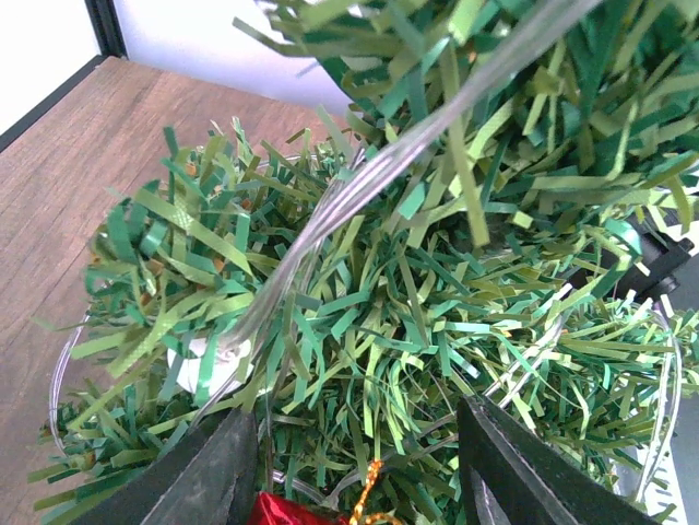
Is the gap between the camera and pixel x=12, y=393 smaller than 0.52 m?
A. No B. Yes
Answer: B
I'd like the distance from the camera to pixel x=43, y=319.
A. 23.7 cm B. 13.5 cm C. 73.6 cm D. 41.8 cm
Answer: D
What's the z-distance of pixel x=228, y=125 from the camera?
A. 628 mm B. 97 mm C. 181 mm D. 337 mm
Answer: A
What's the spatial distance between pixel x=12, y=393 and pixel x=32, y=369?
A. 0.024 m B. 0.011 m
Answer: A
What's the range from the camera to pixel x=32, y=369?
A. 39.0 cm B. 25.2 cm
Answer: A
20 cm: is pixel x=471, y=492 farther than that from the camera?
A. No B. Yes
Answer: A
